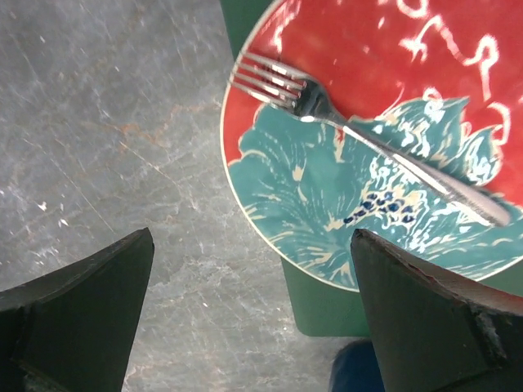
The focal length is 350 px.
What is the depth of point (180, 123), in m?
0.27
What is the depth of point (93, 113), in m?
0.28
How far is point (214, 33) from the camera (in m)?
0.23
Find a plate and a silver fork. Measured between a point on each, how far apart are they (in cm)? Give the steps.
Plate: pixel (464, 77), depth ≈ 19.6 cm
Silver fork: pixel (277, 83), depth ≈ 21.4 cm
Difference in the image plane ≈ 10.4 cm
Depth difference = 21.4 - 19.6 = 1.8 cm
Total distance = sqrt(difference in the image plane^2 + depth difference^2) = sqrt(10.4^2 + 1.8^2) = 10.6 cm
